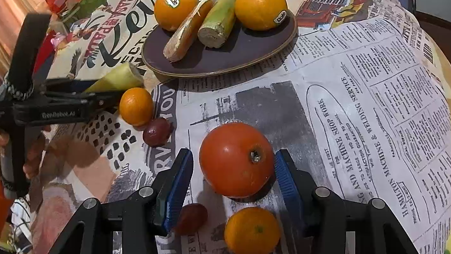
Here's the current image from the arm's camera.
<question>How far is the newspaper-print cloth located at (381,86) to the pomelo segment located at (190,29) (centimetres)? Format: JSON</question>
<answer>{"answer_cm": 20.2}</answer>
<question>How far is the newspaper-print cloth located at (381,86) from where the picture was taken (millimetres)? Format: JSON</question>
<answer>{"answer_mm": 146}</answer>
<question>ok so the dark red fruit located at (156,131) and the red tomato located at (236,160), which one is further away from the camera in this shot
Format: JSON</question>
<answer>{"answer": "dark red fruit"}</answer>
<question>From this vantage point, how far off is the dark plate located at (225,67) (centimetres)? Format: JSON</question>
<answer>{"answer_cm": 18.3}</answer>
